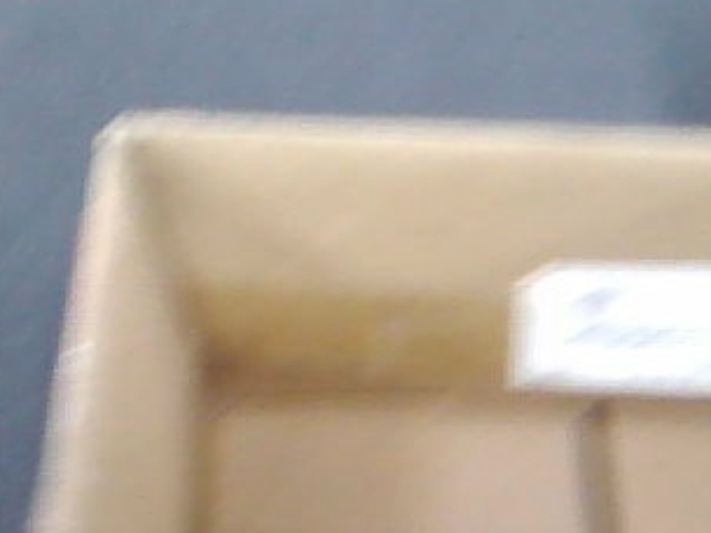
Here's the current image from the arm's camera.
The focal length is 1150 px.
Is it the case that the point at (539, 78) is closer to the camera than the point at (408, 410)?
Nope

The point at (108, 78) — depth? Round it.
Around 45cm

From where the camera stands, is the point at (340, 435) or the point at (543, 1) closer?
The point at (340, 435)

